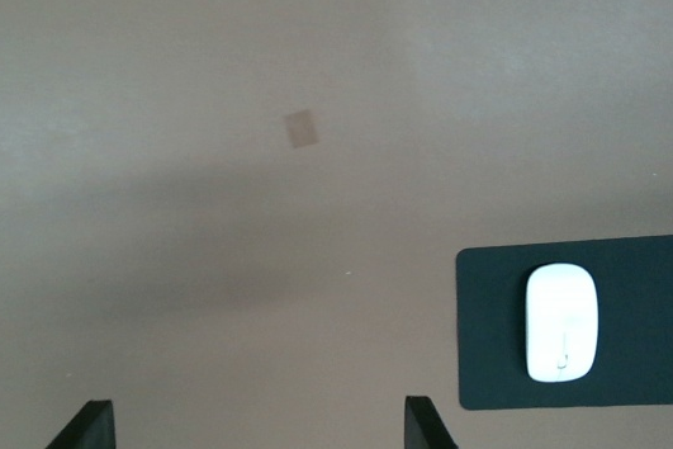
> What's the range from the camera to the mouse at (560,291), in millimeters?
Looks like 421 millimeters.
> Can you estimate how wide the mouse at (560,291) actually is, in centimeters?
The mouse at (560,291): about 6.0 centimeters.
